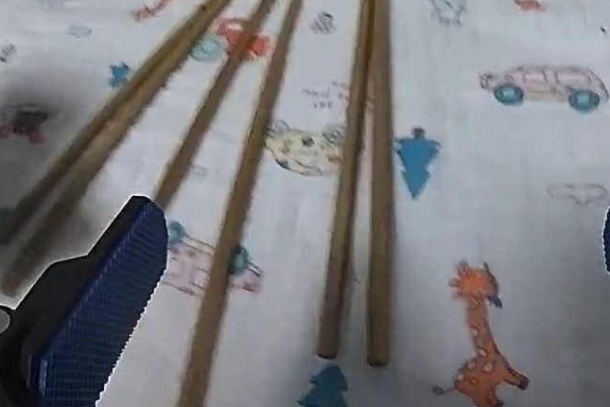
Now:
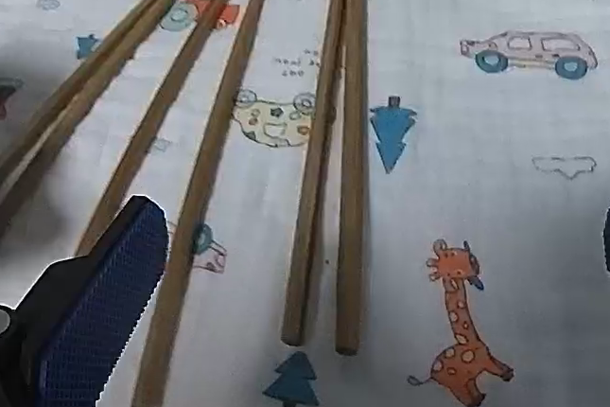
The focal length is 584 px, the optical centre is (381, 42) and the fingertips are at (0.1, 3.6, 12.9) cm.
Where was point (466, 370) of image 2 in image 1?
[486, 380]
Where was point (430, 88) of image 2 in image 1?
[453, 120]
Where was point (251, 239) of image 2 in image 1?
[285, 261]
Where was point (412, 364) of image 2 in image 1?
[437, 375]
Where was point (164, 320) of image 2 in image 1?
[203, 336]
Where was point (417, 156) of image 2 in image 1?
[440, 184]
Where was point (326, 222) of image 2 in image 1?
[356, 245]
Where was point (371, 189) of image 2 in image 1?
[398, 214]
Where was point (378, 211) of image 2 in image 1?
[405, 235]
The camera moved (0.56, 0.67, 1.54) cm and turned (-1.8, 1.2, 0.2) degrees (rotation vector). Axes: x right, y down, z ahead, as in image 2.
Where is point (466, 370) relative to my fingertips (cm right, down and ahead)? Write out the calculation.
In image 1: (486, 380)
Lens distortion: too large to triangulate
Depth by eye ≈ 14.9 cm
Right of the camera ≈ 2.5 cm
Down from the camera ≈ 9.5 cm
From the fingertips = (right, down, depth) - fingertips = (2.5, 9.5, 14.9) - (0.1, 3.6, 12.9) = (2.4, 5.9, 2.0) cm
Would the fingertips close on that exact spot? no
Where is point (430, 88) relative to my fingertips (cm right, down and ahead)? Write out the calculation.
In image 1: (453, 120)
Lens distortion: too large to triangulate
Depth by eye ≈ 23.0 cm
Right of the camera = (x - centre x) · depth / focal length = (430 - 381) · 23.0 / 584 = 1.9 cm
Down from the camera = (y - centre y) · depth / focal length = (88 - 42) · 23.0 / 584 = 1.8 cm
From the fingertips = (right, down, depth) - fingertips = (1.9, 1.8, 23.0) - (0.1, 3.6, 12.9) = (1.8, -1.8, 10.1) cm
Would the fingertips close on that exact spot? no
